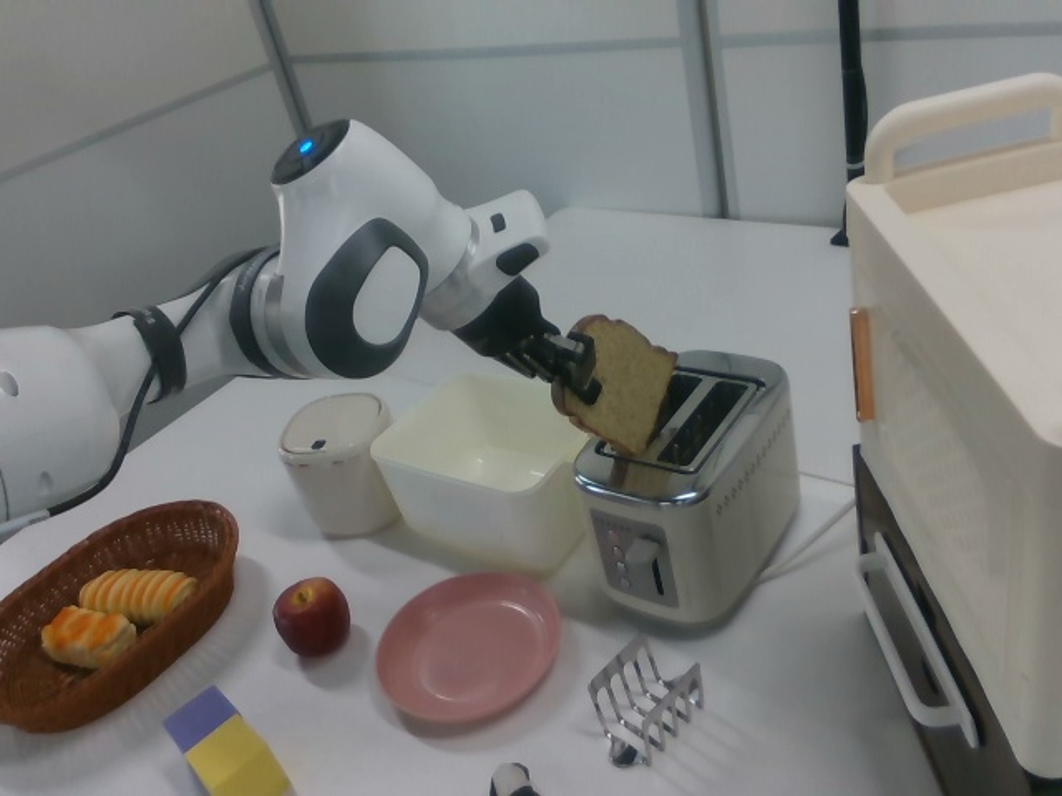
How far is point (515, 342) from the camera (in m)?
0.83
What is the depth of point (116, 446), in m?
0.57
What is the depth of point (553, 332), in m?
0.85
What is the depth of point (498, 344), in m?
0.82
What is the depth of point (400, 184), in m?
0.71
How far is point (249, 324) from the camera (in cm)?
71.7
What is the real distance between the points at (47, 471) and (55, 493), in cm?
1.7
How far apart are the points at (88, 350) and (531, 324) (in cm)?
36.1
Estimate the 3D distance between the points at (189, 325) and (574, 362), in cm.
30.5
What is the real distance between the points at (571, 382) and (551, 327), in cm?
7.3
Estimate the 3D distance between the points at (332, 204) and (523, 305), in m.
0.20
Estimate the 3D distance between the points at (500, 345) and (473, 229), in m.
0.10
